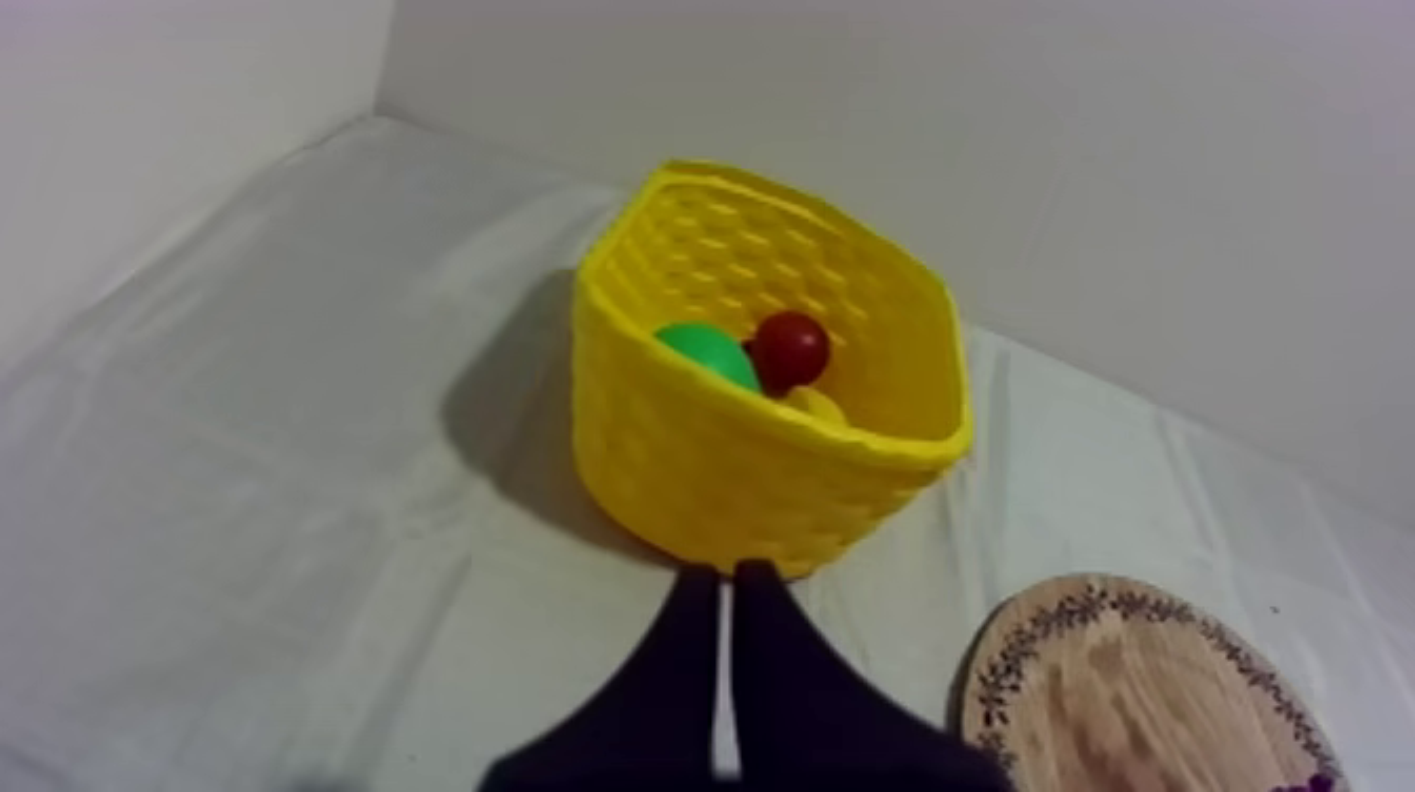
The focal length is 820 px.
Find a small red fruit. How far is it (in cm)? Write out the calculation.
Pixel: (788, 348)
Opposite edges: (774, 314), (804, 384)
Span in the image = √((804 - 774)² + (384 - 314)²) = 76 px
True span ≈ 4.5 cm
Distance = focal length · true span / span in the image = 820 · 4.5 / 76 = 48.6 cm
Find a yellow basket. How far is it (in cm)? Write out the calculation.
Pixel: (740, 479)
Opposite edges: (578, 274), (920, 485)
Span in the image = √((920 - 578)² + (485 - 274)²) = 402 px
True span ≈ 16.6 cm
Distance = focal length · true span / span in the image = 820 · 16.6 / 402 = 33.9 cm
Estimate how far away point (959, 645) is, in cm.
38.0
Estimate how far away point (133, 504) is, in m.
0.293
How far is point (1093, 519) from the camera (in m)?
0.502
